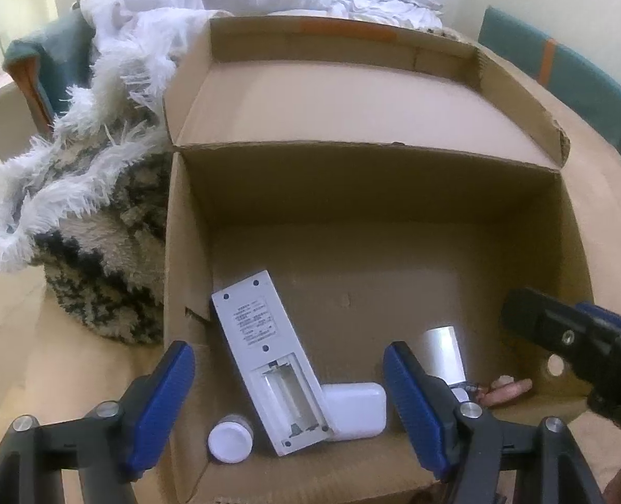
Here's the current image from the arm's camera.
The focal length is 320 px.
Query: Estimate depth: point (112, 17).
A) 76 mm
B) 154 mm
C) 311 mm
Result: C
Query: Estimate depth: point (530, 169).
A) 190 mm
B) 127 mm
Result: A
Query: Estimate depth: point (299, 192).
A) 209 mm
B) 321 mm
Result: A
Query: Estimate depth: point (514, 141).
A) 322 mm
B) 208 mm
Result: B
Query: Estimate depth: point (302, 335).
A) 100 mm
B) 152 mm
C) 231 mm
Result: C
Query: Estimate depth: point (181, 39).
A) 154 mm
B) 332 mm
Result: B
